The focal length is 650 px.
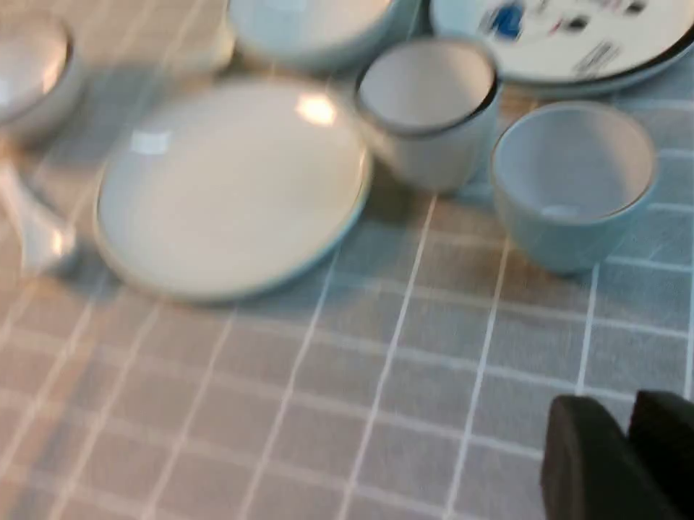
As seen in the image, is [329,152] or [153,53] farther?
[153,53]

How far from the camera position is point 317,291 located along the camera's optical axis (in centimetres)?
38.0

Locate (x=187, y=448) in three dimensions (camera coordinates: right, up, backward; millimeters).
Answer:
(-84, -100, -349)

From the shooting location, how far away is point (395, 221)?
39.4 cm

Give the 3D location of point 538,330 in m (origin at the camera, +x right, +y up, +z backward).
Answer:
(0.100, -0.037, -0.340)

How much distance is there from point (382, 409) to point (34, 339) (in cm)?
22.0

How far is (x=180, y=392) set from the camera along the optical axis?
366mm

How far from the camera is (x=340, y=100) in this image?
0.453 m

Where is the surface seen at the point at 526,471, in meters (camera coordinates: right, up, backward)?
(0.085, -0.101, -0.308)

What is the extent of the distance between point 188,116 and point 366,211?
149 millimetres

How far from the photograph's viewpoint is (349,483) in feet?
1.057

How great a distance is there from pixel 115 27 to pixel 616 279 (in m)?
0.444

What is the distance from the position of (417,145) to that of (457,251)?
0.070 metres

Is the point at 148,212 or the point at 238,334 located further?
the point at 148,212

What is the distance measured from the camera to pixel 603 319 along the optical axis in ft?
1.101

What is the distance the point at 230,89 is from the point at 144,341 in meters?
0.184

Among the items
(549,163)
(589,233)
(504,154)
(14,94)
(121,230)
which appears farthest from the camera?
(14,94)

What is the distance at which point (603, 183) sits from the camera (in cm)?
33.7

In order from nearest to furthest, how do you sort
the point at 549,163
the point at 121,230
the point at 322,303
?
the point at 549,163 → the point at 322,303 → the point at 121,230

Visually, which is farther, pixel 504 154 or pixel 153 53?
pixel 153 53

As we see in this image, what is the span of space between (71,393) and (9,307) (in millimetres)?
83

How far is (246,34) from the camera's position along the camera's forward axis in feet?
1.603

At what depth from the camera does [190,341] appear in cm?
38.0
